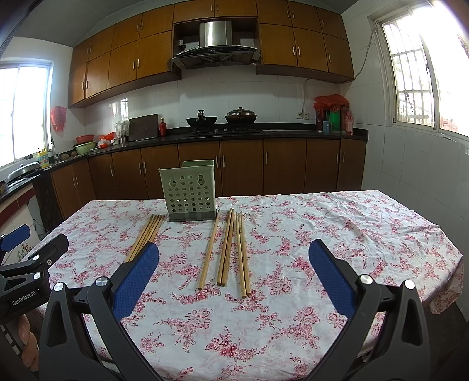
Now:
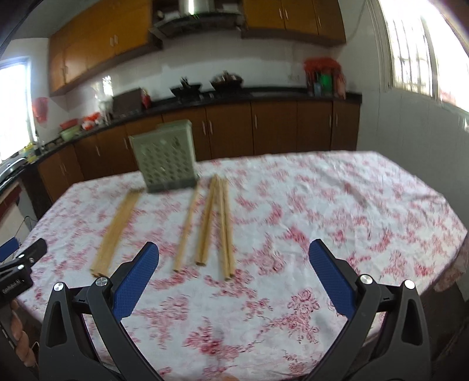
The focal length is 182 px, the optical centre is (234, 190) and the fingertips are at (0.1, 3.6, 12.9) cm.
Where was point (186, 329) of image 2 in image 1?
[208, 336]
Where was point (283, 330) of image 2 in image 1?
[290, 337]
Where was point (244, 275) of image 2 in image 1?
[258, 294]
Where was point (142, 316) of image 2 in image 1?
[168, 325]
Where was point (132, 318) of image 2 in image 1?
[158, 326]
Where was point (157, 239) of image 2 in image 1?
[181, 262]
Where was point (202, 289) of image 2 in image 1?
[222, 304]
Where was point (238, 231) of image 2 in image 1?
[252, 259]
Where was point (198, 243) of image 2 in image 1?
[218, 268]
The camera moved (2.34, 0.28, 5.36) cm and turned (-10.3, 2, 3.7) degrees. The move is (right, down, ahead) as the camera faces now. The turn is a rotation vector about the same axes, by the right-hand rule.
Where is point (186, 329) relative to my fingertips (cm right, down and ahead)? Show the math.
Match in image 1: (208, 336)
Lens distortion: too large to triangulate
Depth ≈ 14.7 cm
Right of the camera ≈ -5.1 cm
Down from the camera ≈ 14.9 cm
Offset = (right, down, depth) − fingertips = (-5.1, 14.9, 14.7) − (0.1, 3.6, 12.9) = (-5.2, 11.3, 1.8) cm
Between the fingers? no
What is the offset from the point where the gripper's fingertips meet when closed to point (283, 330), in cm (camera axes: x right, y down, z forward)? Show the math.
Match in image 1: (290, 337)
Lens distortion: too large to triangulate
Depth ≈ 14.1 cm
Right of the camera ≈ 5.1 cm
Down from the camera ≈ 14.5 cm
Offset = (right, down, depth) − fingertips = (5.1, 14.5, 14.1) − (0.1, 3.6, 12.9) = (5.0, 10.9, 1.2) cm
Between the fingers? no
